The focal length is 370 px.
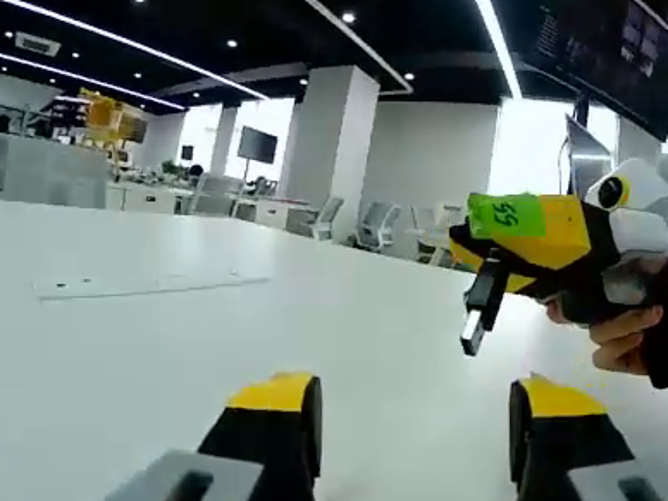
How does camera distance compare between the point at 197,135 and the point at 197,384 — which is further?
the point at 197,135

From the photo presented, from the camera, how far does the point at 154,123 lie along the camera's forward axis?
6.75m

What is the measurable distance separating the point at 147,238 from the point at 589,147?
102.8cm

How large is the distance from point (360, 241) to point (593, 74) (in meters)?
4.18

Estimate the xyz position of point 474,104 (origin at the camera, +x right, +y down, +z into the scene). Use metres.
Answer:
(1.969, -2.091, 4.613)

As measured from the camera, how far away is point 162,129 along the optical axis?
6.62 m

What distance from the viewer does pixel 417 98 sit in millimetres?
5113

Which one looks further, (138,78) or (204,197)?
(138,78)

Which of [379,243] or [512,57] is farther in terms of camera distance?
[379,243]

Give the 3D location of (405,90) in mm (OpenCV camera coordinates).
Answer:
(1000, -2352, 4905)

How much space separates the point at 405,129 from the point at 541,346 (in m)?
5.36

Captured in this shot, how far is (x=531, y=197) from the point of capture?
128 mm

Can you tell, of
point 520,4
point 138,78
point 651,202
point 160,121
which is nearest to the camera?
point 651,202

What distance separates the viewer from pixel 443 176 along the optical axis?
4903mm

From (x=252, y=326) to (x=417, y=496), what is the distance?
0.21 m

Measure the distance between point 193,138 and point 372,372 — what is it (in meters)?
7.02

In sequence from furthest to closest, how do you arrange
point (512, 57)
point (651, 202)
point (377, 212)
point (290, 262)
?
point (377, 212), point (512, 57), point (290, 262), point (651, 202)

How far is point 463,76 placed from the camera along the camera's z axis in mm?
4115

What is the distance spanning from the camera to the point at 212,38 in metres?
4.21

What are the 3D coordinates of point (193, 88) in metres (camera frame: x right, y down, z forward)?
(-2.694, -2.793, 5.820)

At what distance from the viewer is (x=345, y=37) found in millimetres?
3797

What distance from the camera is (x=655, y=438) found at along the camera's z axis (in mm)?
136

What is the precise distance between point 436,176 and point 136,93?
6011 millimetres
